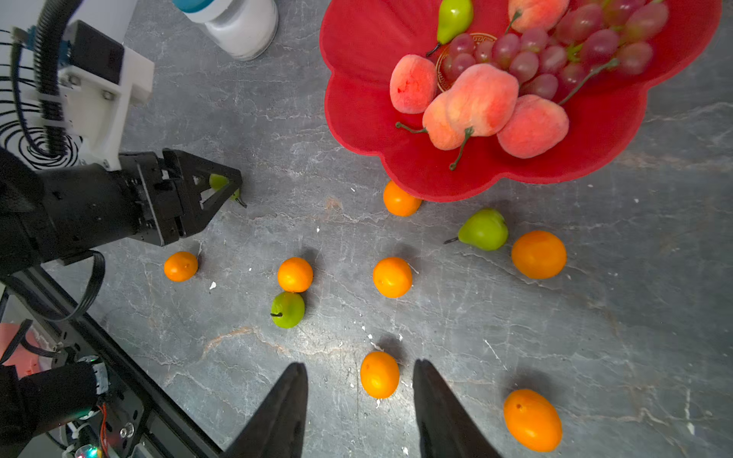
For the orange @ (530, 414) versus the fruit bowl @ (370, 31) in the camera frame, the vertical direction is down.
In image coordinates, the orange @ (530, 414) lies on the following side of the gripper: right.
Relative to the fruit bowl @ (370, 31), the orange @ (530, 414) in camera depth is closer.
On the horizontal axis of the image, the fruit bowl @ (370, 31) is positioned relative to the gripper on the right.
